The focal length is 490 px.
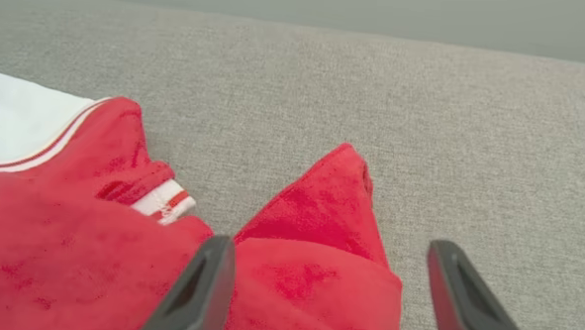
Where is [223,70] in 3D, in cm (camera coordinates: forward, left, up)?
(31.3, 4.3, 5.9)

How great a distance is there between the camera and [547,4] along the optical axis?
0.527 meters

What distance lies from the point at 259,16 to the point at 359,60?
293 mm

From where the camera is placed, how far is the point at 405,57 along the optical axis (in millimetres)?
355

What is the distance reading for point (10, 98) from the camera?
252 millimetres

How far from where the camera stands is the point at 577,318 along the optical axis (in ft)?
0.637

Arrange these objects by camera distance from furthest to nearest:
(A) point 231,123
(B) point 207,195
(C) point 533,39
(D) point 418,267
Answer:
1. (C) point 533,39
2. (A) point 231,123
3. (B) point 207,195
4. (D) point 418,267

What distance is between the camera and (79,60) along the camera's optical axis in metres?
0.308

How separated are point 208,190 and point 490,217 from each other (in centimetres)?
13.7

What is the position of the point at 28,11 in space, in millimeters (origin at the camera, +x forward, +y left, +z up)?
(360, 188, 109)

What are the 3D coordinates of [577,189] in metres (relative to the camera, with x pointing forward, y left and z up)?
(0.251, -0.152, -0.013)

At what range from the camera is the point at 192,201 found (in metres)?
0.220

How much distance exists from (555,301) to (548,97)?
0.559 ft

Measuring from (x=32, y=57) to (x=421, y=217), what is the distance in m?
0.251

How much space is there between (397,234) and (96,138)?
0.142 metres

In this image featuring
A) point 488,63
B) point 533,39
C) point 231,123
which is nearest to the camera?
point 231,123

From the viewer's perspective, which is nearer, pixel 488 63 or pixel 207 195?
pixel 207 195

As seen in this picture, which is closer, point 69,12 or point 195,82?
point 195,82

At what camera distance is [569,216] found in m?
0.236

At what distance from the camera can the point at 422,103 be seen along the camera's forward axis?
11.84 inches

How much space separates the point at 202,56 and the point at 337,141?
0.386 ft

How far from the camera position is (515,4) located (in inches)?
21.02

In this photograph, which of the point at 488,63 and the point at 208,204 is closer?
the point at 208,204
